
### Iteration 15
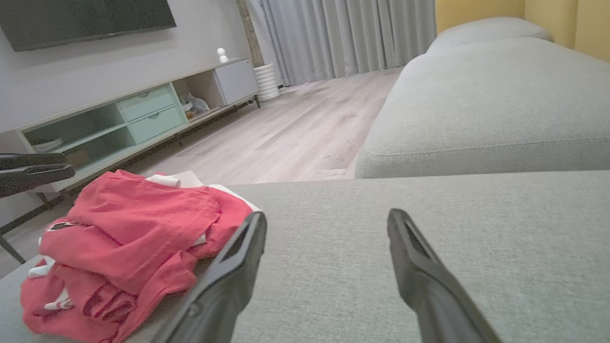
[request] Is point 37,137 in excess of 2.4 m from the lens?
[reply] nope
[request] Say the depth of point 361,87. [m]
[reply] 2.81 m

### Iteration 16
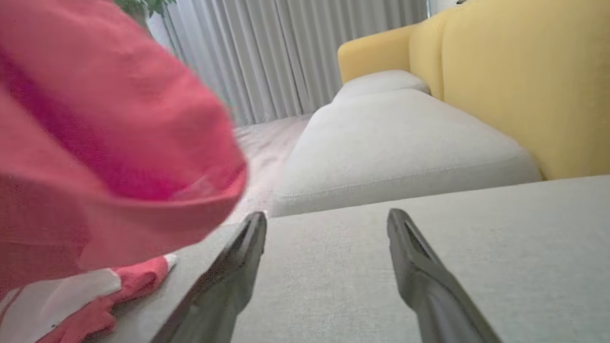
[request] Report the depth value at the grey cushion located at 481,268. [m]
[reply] 0.24 m
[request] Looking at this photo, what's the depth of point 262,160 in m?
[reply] 2.21 m
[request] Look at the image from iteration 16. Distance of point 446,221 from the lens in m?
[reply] 0.32 m
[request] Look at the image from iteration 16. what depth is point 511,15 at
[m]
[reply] 0.66 m

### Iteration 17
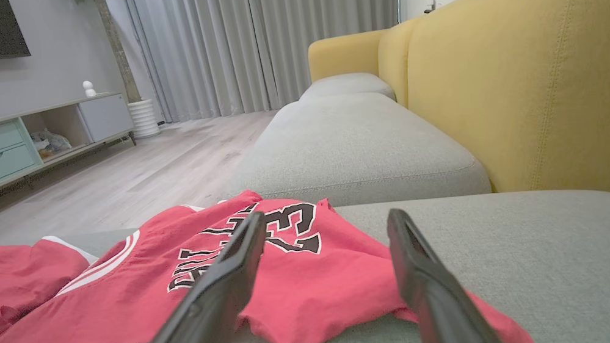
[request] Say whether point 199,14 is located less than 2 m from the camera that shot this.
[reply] nope
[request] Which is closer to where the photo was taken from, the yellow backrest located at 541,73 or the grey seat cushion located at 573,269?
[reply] the grey seat cushion
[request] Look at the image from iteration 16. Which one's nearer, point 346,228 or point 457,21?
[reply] point 346,228
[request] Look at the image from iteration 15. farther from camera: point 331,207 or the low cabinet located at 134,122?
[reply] the low cabinet located at 134,122

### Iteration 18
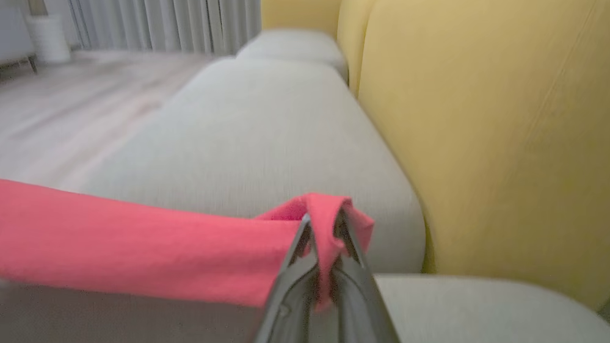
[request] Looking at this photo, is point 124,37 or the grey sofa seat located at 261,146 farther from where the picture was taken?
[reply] point 124,37
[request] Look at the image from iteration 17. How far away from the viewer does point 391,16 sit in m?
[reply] 3.26 m
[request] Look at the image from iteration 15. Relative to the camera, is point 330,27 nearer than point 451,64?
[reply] nope
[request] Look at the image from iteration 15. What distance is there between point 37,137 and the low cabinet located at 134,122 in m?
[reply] 0.51 m
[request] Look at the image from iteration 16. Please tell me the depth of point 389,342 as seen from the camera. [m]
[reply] 0.19 m
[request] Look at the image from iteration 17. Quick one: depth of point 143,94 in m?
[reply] 3.57 m
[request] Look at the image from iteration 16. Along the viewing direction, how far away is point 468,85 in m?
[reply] 1.02 m
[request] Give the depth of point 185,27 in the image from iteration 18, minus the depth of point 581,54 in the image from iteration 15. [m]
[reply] 2.51 m
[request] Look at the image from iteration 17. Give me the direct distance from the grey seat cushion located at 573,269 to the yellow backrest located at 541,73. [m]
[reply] 0.35 m
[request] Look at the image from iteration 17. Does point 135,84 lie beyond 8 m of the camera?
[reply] nope
